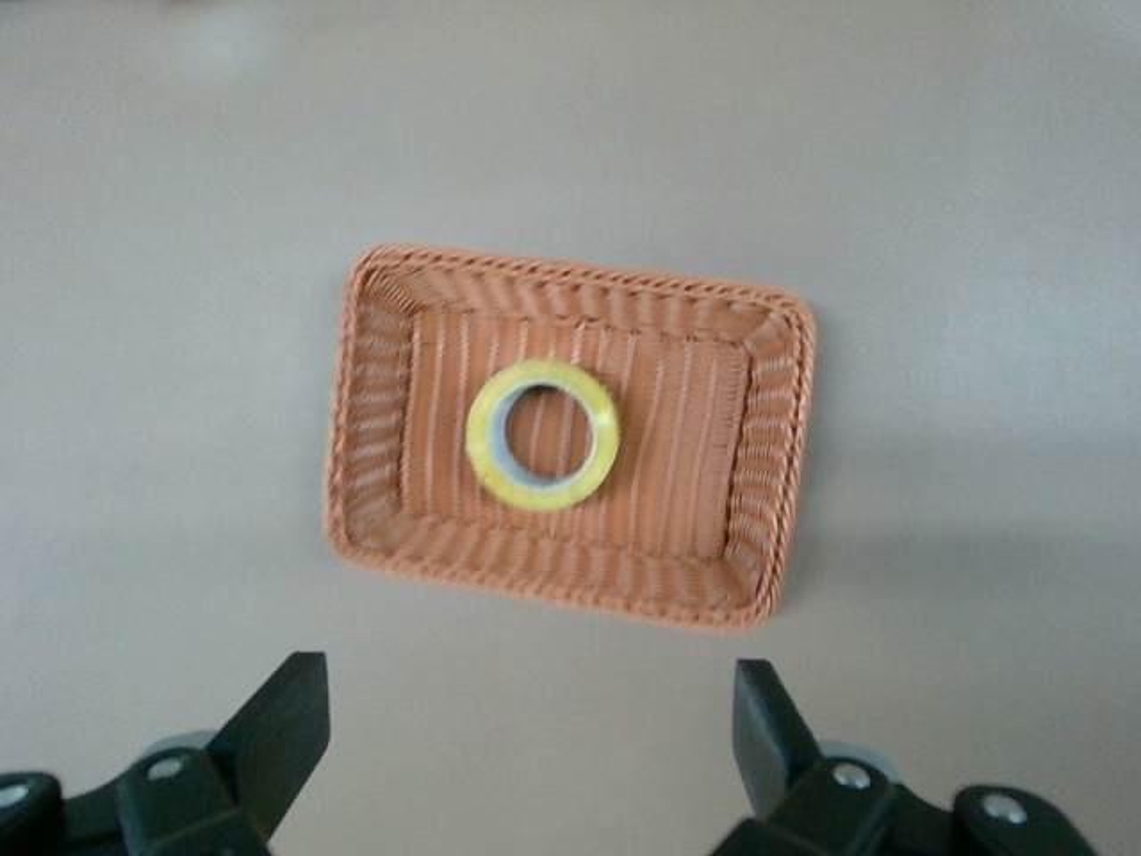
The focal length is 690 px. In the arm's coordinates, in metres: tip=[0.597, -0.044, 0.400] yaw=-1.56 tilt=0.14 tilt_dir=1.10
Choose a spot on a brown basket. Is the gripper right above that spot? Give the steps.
Brown basket: at (703, 361)
Spot straight below the gripper: (627, 501)
Gap right in the picture ≈ 0.061 m
Gap up in the picture ≈ 0.110 m
Picture right, in the arm's axes = (cos(yaw), sin(yaw)) = (cos(-1.56), sin(-1.56)) = (0.011, -1.000)
Picture up, in the arm's axes = (-sin(yaw), cos(yaw)) = (1.000, 0.011)
Move = gap right * picture right + gap up * picture up = 0.061 * (0.011, -1.000) + 0.110 * (1.000, 0.011) = (0.111, -0.060) m
Goal = tip + move = (0.597, -0.044) + (0.111, -0.060) = (0.708, -0.104) m
Length of the move = sqrt(0.111^2 + (-0.060)^2) = 0.126 m
Lined up (within 0.02 m)? 0.126 >= 0.02, so no
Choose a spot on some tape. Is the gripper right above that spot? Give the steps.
Tape: at (501, 473)
Spot straight below the gripper: (627, 501)
Gap right in the picture ≈ -0.094 m
Gap up in the picture ≈ 0.026 m
Picture right, in the arm's axes = (cos(yaw), sin(yaw)) = (cos(-1.56), sin(-1.56)) = (0.011, -1.000)
Picture up, in the arm's axes = (-sin(yaw), cos(yaw)) = (1.000, 0.011)
Move = gap right * picture right + gap up * picture up = -0.094 * (0.011, -1.000) + 0.026 * (1.000, 0.011) = (0.025, 0.094) m
Goal = tip + move = (0.597, -0.044) + (0.025, 0.094) = (0.622, 0.050) m
Length of the move = sqrt(0.025^2 + 0.094^2) = 0.097 m
Lined up (within 0.02 m)? 0.097 >= 0.02, so no
